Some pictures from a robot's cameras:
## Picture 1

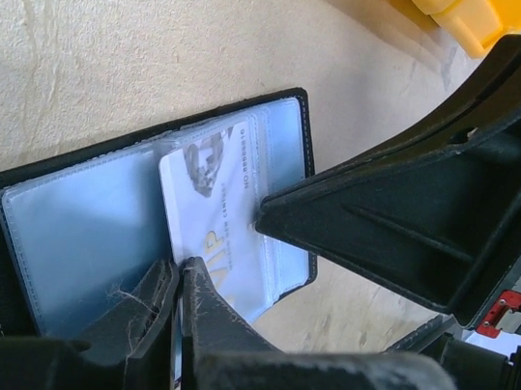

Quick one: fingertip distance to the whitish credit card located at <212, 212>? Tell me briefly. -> Around 2.4 cm, I'd say.
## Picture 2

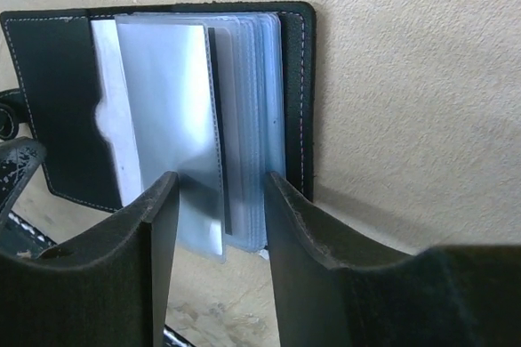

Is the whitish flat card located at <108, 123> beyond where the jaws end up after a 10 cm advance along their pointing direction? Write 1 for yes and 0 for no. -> 0
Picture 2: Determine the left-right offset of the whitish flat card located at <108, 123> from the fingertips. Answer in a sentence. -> I'd say 5.4 cm left.
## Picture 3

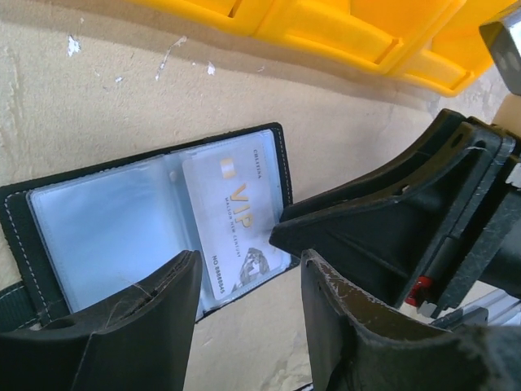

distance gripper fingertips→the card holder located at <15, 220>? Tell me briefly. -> About 10.0 cm.
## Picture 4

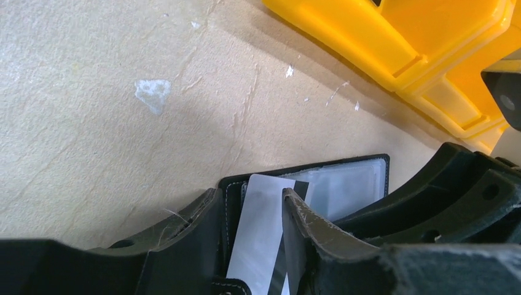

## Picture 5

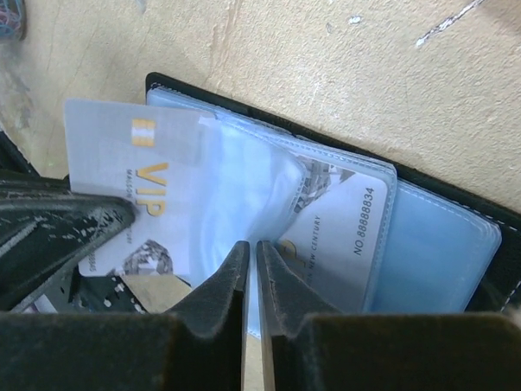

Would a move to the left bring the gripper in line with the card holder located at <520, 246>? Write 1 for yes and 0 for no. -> 0
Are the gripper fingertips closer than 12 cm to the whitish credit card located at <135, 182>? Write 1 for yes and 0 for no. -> 1
